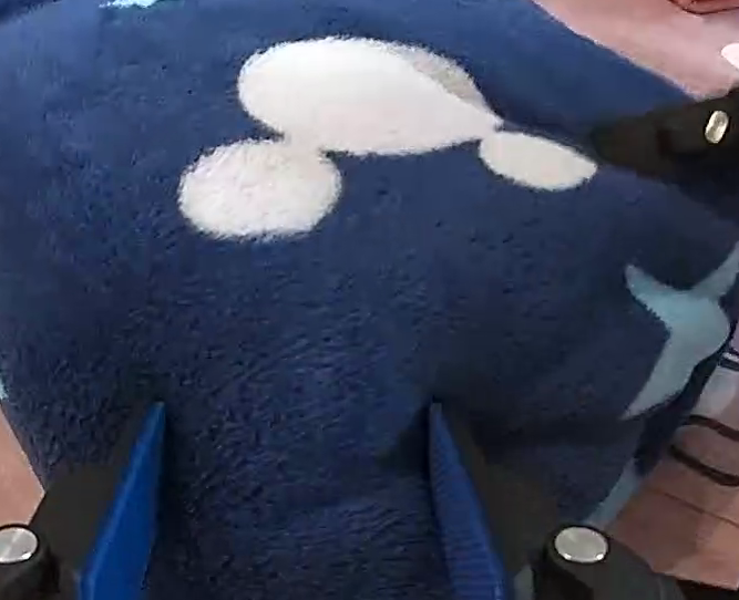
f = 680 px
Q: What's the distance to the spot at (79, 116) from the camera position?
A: about 14.6 centimetres
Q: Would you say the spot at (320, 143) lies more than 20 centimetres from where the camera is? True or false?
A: false
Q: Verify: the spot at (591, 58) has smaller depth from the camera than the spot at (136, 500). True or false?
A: false
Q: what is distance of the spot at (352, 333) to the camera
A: about 11.4 centimetres
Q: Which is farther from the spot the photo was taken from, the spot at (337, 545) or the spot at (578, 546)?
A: the spot at (337, 545)
